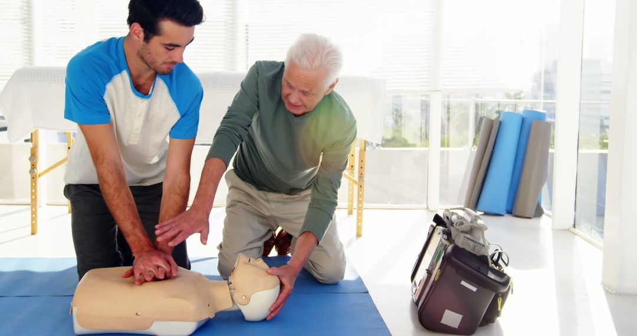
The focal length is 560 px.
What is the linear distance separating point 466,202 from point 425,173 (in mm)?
400

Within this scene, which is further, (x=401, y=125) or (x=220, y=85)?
(x=401, y=125)

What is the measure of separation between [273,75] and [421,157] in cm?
243

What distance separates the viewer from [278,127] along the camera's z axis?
2090 mm

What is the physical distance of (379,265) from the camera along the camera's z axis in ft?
9.00

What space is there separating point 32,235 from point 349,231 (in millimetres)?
1837

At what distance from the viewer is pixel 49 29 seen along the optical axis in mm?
4070

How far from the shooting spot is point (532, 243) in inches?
125

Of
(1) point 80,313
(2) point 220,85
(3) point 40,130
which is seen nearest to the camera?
(1) point 80,313

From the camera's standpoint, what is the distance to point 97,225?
205 cm

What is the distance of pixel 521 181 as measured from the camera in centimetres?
389

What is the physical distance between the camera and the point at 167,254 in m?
1.78

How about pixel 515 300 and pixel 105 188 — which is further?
pixel 515 300

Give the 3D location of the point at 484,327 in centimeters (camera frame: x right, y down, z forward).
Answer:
(61, 58, 203)

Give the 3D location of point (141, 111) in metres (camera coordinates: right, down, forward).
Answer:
(-0.59, -0.19, 1.88)

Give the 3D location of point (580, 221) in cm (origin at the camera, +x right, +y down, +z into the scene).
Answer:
(165, 34, 351)

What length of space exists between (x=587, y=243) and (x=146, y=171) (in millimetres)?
2508

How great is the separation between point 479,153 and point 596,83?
94 cm

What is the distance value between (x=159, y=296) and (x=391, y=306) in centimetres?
97

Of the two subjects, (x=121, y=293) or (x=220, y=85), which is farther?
(x=220, y=85)

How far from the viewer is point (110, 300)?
62.2 inches

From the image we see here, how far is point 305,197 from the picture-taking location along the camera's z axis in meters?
2.39

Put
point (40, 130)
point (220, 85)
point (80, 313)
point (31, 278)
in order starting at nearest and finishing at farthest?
point (80, 313)
point (31, 278)
point (220, 85)
point (40, 130)
